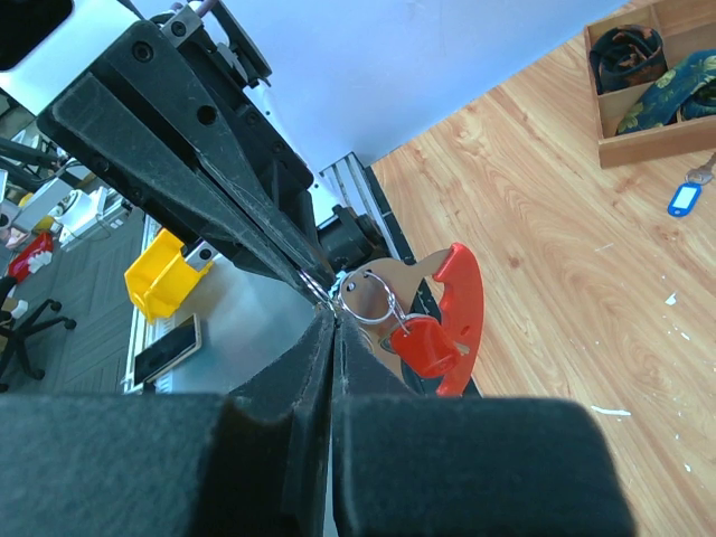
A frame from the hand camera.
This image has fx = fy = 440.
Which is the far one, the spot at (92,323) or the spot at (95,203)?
spot at (92,323)
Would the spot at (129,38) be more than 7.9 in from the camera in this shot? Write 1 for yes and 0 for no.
0
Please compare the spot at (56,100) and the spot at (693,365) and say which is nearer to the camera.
spot at (56,100)
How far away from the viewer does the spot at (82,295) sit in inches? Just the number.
119.7
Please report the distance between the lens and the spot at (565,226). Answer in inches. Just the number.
22.1
